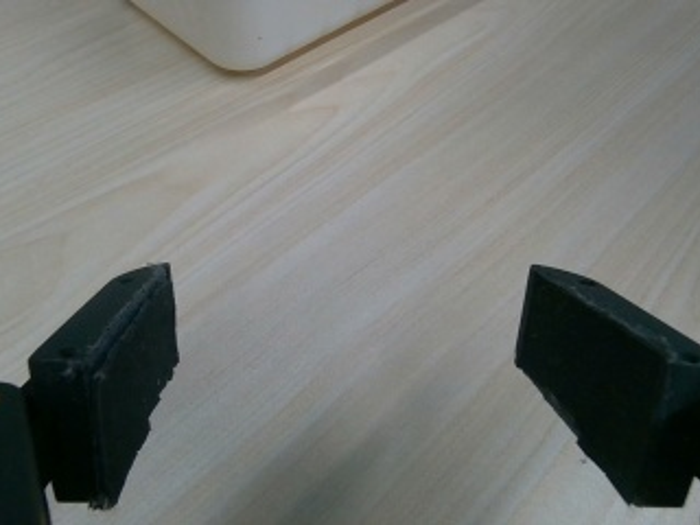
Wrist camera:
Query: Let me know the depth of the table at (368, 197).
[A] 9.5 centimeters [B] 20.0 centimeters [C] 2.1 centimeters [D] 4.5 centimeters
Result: B
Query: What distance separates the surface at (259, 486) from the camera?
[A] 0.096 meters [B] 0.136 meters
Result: B
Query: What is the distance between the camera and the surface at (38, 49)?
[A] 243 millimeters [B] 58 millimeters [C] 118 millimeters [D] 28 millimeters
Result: A
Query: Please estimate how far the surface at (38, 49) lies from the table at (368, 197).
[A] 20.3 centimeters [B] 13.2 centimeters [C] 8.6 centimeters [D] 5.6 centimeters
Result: A
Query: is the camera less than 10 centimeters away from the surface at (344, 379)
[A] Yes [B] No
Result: B
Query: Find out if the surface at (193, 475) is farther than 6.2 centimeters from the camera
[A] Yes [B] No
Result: A
